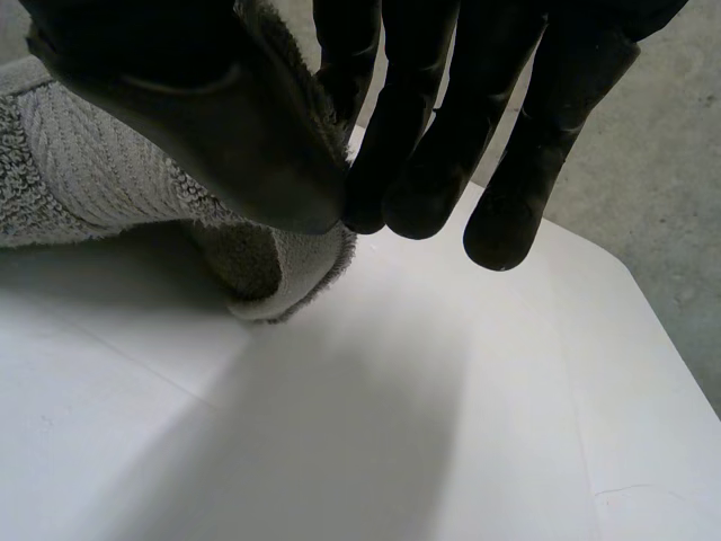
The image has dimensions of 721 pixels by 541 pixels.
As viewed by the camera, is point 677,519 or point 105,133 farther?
point 677,519

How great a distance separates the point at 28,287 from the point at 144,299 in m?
0.04

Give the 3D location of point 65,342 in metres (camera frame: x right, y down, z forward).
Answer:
(-0.103, 0.027, 0.156)

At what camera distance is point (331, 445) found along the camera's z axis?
16.7cm

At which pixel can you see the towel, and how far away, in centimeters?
(101, 170), 14.7 centimeters

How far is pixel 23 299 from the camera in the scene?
0.16 m

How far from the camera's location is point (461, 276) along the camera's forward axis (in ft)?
1.10

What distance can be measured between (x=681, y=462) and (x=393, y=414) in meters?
0.19

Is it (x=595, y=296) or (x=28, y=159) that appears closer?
(x=28, y=159)

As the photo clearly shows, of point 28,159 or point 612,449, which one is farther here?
point 612,449

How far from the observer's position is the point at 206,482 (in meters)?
0.14

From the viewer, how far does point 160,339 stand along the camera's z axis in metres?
0.17

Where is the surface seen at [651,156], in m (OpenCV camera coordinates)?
(0.376, -0.141, 0.560)

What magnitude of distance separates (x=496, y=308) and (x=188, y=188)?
23.7cm

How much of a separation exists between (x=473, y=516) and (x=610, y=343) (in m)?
0.24

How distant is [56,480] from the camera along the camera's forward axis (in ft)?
0.40

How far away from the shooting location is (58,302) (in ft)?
0.55

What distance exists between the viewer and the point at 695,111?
0.53 meters
